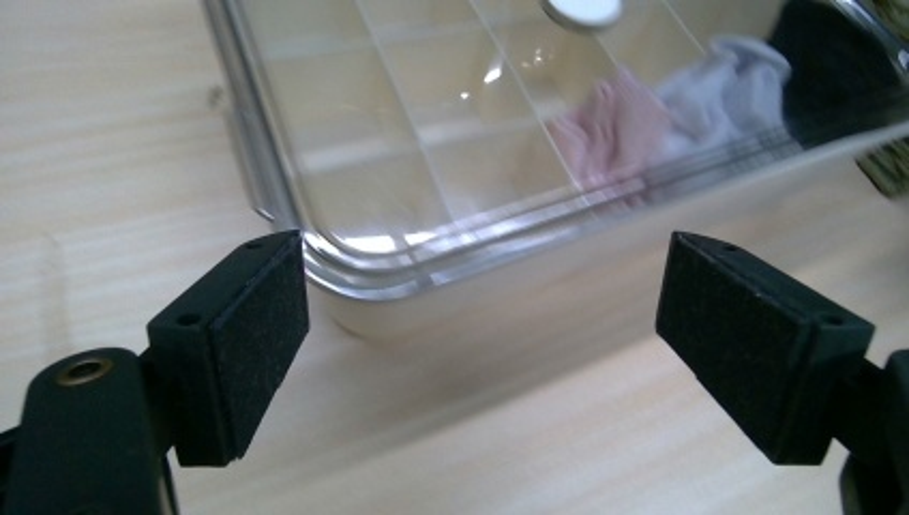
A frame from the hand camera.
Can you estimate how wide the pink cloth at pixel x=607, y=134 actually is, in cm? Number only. 5.2
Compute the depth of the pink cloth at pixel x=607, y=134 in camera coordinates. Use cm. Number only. 20.9
